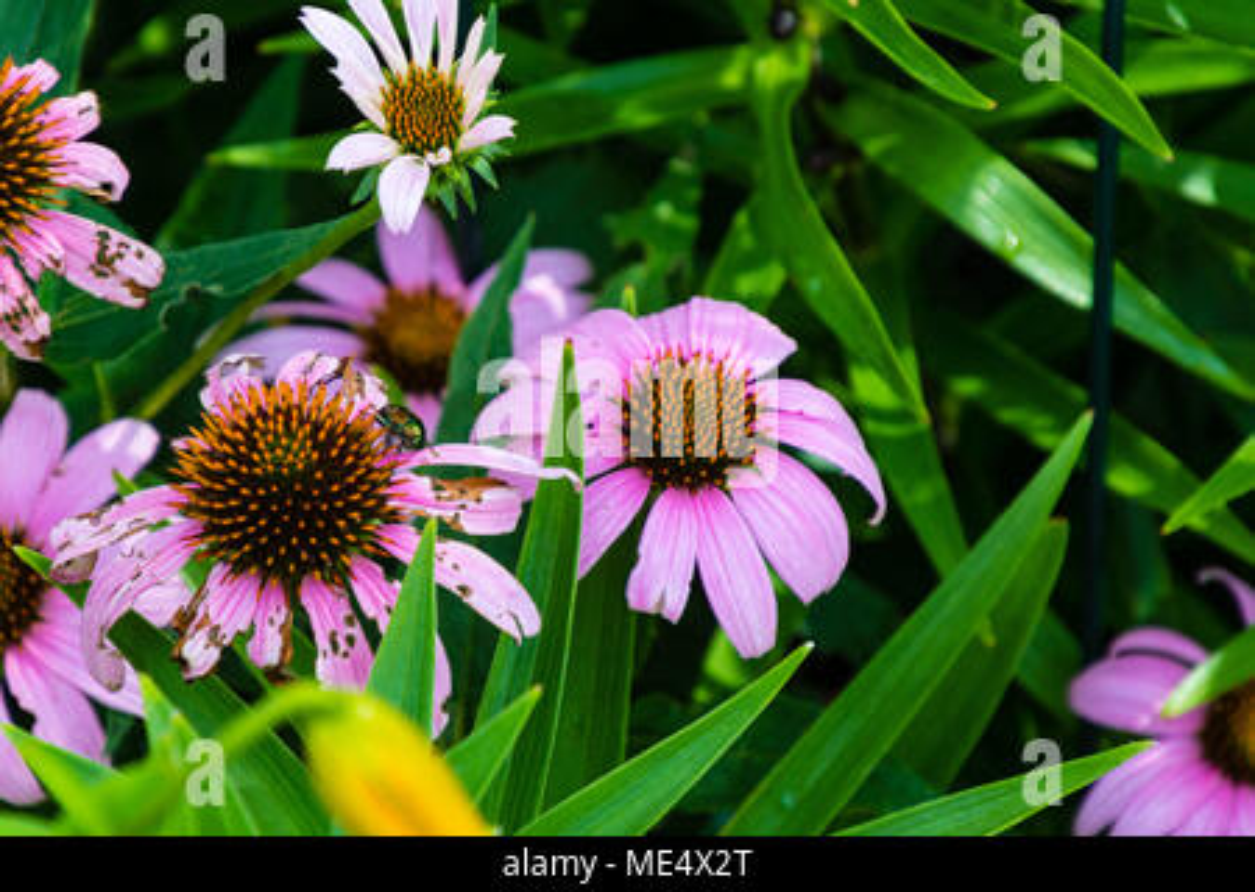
how wide would u say the pale pink petal at (734, 575) is
Answer in a sentence.
Answer:
For the pale pink petal at (734, 575), the width is 1.1 centimeters.
The green leaf at (556, 611): how wide? Answer in a sentence.
Answer:
Width-wise, the green leaf at (556, 611) comes in at 1.4 centimeters.
How long would the pink coneflower at (294, 525) be if I held it up to a ruler? Answer in a sentence.
Answer:
In real life, the pink coneflower at (294, 525) is about 8.7 centimeters long.
